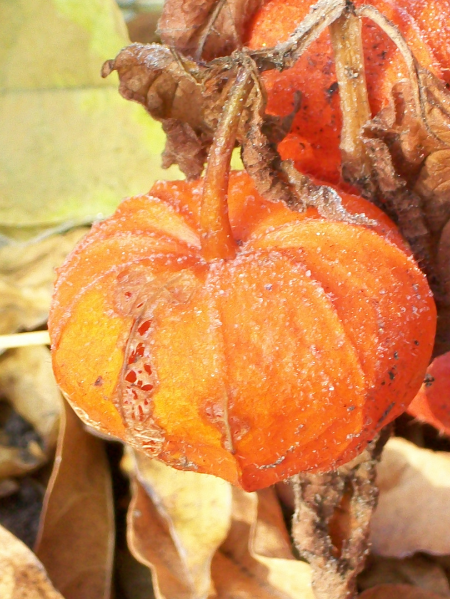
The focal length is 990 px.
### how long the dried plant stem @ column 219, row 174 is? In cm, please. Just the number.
2.6

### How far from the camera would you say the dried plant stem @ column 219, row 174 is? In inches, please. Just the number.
5.2

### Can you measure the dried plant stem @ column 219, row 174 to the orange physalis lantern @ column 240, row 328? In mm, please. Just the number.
21

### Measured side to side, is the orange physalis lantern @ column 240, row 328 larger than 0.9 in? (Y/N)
Y

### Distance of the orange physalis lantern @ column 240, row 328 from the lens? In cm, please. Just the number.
12.6

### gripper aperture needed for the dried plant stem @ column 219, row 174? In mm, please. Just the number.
3

